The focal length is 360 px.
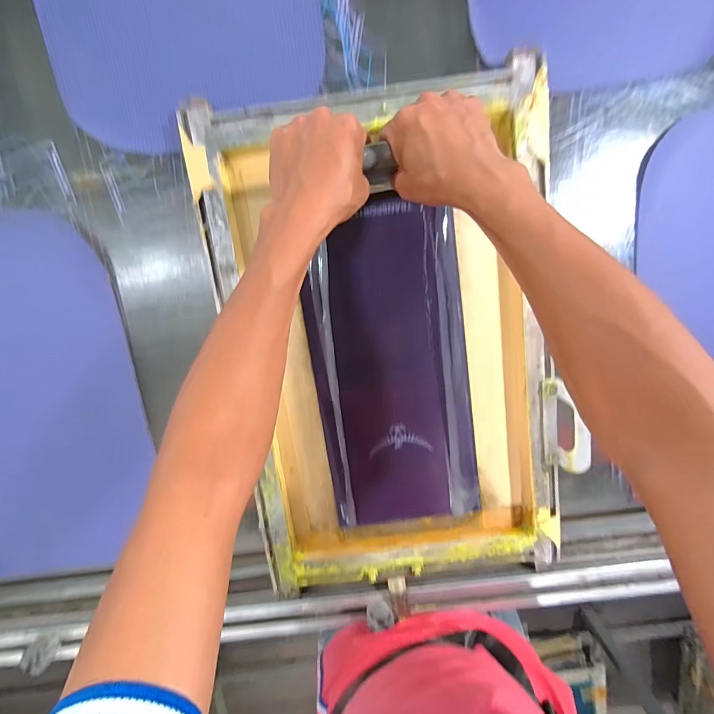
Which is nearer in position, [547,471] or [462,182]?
[462,182]

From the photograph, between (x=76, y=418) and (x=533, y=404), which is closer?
(x=533, y=404)

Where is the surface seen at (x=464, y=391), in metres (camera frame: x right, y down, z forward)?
(0.151, 0.048, 0.499)

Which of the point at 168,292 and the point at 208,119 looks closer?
the point at 208,119

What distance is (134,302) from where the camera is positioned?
0.480m

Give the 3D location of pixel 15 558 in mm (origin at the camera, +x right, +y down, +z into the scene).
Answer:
(-515, 303, 536)

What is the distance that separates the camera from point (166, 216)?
1.511ft

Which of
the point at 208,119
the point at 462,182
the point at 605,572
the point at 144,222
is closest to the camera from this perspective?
the point at 462,182

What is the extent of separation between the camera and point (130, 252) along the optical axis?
472 mm

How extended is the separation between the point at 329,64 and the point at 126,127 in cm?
26.2

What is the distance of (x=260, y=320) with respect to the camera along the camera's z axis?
0.285 m

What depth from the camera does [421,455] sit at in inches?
20.45

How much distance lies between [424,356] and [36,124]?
57.2 cm

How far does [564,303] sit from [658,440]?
105 millimetres

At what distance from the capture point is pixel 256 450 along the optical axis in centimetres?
28.4

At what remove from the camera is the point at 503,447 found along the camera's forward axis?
0.512m

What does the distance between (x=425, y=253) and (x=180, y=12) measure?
40.9 centimetres

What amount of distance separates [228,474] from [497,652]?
1.431 feet

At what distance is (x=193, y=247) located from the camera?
469 millimetres

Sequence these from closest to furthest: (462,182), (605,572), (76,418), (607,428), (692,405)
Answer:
(692,405) < (607,428) < (462,182) < (605,572) < (76,418)

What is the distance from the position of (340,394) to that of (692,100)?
556 mm

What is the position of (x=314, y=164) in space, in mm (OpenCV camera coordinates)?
(-36, -162, 300)

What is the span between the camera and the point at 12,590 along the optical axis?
0.573 meters
